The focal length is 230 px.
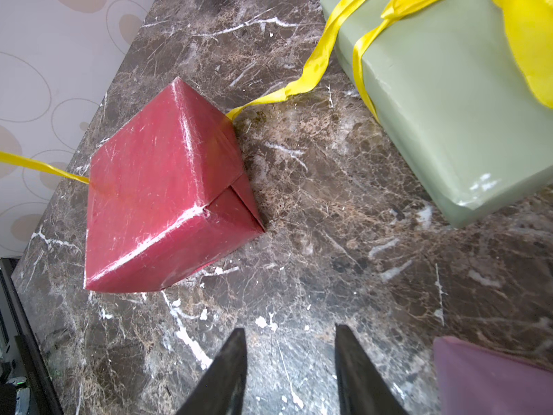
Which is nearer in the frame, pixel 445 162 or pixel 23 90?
pixel 445 162

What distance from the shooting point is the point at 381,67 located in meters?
0.131

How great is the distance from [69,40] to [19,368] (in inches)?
20.46

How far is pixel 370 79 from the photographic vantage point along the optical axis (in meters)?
0.140

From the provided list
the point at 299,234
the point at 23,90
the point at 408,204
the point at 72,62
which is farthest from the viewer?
the point at 72,62

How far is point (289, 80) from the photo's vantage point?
0.821 ft

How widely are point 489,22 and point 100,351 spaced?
43.0cm

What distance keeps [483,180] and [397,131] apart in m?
0.049

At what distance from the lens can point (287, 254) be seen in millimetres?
200

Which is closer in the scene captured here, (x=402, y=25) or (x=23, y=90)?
(x=402, y=25)

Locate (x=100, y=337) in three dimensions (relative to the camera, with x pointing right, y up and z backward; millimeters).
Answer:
(-208, -144, -289)

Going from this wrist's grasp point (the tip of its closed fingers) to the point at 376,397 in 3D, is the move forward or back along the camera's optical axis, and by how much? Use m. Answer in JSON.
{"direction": "back", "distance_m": 0.036}

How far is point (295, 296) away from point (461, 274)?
0.376 feet

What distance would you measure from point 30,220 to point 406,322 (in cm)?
69.1

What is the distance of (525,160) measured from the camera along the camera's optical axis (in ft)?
0.296

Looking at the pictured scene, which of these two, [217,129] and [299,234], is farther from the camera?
[217,129]

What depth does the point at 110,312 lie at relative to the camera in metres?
0.293

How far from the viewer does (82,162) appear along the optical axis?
440mm

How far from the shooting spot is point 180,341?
231 millimetres

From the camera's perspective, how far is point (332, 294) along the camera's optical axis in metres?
0.174

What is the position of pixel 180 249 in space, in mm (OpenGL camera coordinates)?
(-73, -30, -182)

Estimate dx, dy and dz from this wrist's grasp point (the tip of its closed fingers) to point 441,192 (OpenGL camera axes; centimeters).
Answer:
(7.4, 5.7, -1.3)

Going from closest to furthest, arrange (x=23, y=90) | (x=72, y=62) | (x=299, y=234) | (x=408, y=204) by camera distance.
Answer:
1. (x=408, y=204)
2. (x=299, y=234)
3. (x=23, y=90)
4. (x=72, y=62)

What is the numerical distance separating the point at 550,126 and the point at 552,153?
1.1cm

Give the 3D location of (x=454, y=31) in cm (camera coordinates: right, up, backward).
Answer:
(9.2, 8.5, -11.5)

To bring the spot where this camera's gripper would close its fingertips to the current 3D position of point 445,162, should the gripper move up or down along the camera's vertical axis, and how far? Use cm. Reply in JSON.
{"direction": "up", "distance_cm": 6.9}

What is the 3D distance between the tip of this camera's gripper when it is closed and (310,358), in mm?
93
